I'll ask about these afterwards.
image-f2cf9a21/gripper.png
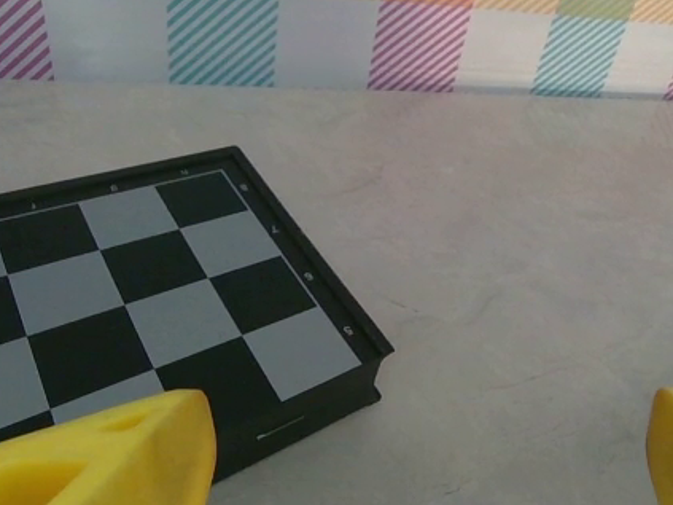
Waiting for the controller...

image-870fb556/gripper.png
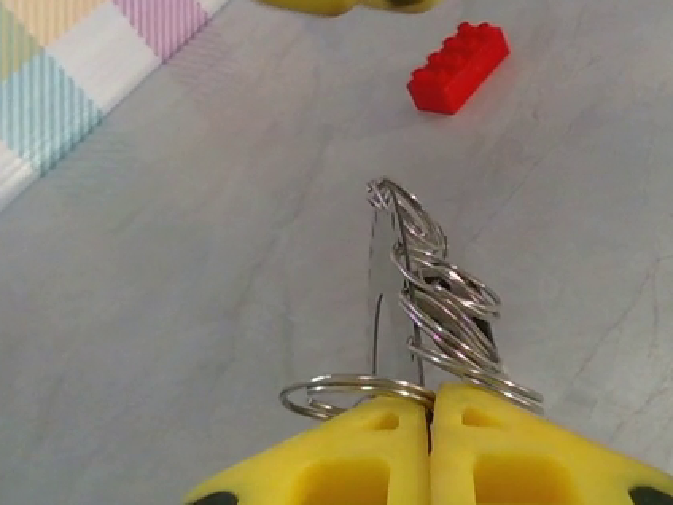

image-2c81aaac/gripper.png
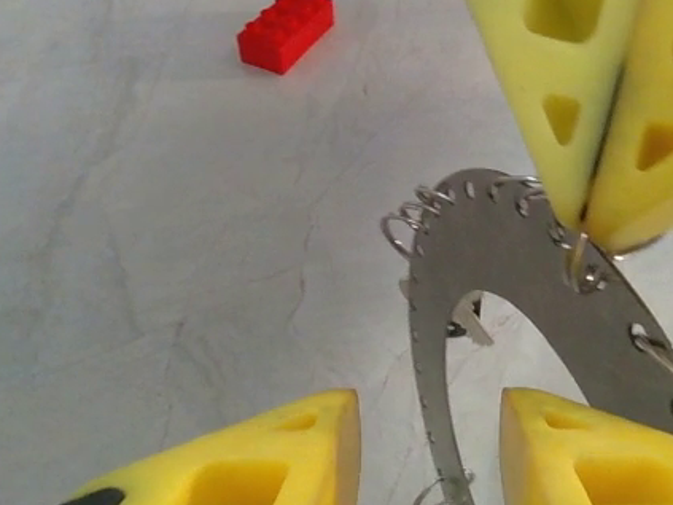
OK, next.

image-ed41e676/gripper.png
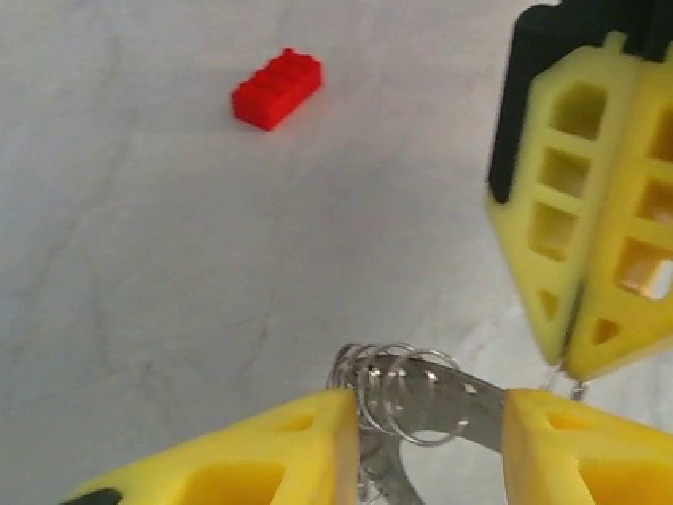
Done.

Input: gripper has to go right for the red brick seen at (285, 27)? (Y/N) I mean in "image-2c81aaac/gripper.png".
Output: N
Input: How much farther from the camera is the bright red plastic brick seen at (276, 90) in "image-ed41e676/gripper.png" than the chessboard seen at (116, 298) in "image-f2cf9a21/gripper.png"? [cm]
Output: 12.3 cm
